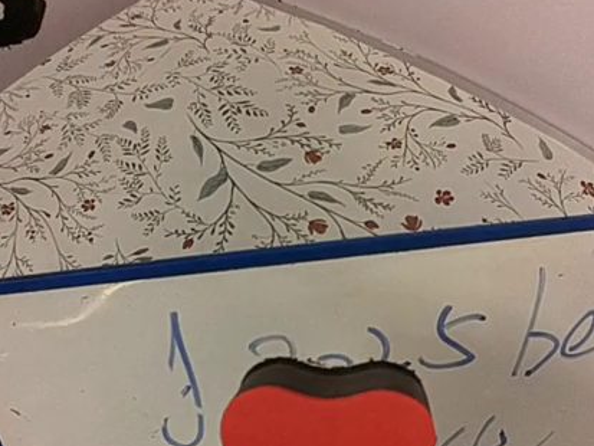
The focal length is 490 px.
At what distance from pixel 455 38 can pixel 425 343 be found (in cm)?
41.6

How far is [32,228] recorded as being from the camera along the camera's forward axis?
39.5 centimetres

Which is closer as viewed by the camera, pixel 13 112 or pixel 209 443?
pixel 209 443

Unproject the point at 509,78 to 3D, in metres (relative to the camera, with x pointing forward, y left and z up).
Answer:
(0.468, -0.221, 0.155)

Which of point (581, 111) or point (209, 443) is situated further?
point (581, 111)

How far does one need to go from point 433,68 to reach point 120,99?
0.336 m

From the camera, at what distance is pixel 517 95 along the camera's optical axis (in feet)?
1.554

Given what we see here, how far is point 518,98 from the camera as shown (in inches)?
18.68

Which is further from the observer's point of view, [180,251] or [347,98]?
[347,98]

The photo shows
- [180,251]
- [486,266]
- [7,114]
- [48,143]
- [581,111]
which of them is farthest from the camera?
[7,114]

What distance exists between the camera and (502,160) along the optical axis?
415 mm

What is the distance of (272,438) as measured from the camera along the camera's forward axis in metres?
0.079

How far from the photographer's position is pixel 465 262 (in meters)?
0.163

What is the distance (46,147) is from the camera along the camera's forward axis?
1.491 feet

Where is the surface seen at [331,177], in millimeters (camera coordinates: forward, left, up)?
(408, -29, 38)

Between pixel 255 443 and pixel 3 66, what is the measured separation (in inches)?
25.51

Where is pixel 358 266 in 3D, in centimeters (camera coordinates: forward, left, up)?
(16.3, -2.1, -1.5)

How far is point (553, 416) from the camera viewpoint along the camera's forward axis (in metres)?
0.178

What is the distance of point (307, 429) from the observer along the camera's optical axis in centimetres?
7.8

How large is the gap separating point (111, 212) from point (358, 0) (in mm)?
369

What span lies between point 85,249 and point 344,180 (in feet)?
0.729

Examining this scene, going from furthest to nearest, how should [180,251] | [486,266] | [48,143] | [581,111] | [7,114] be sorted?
[7,114]
[48,143]
[581,111]
[180,251]
[486,266]

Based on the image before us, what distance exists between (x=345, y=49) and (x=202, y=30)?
176 millimetres
